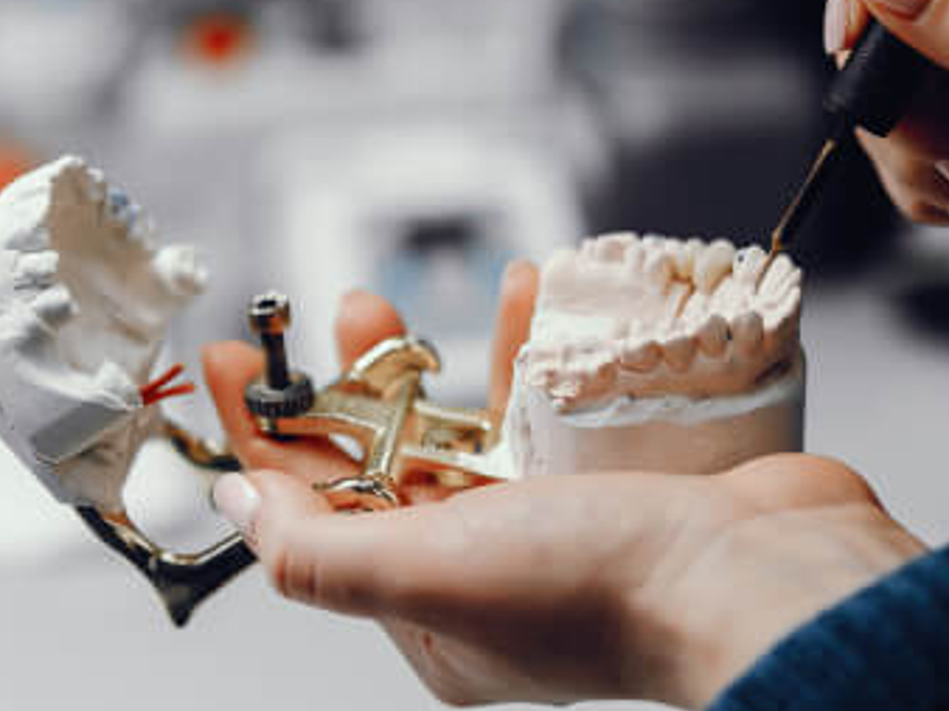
[INFO] farther from camera (the metal screw @ x=279, y=366 vs the knit cuff @ x=874, y=689): metal screw
[INFO] depth at the dental plaster cast @ x=60, y=321 (cm): 48.5
[INFO] est. distance the knit cuff @ x=874, y=689 to the spot at pixel x=751, y=431 (cm): 9.5
[INFO] the spot at pixel x=751, y=431 camera distance (cm): 51.5
[INFO] distance between the dental plaster cast @ x=60, y=321 and the metal screw @ x=279, y=366 (cm): 6.1
[INFO] the spot at pixel x=751, y=375 ↔ the spot at pixel x=484, y=436 distance (cm): 7.5
